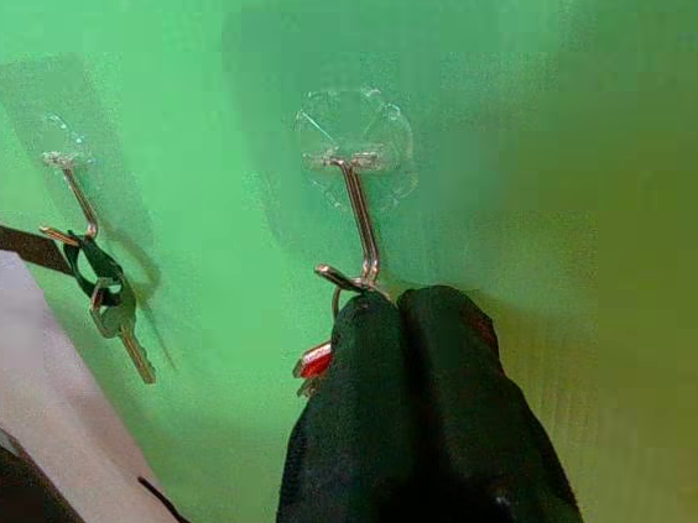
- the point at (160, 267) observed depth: 156 millimetres
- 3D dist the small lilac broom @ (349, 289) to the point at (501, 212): no small lilac broom in this image
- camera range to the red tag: 109 millimetres
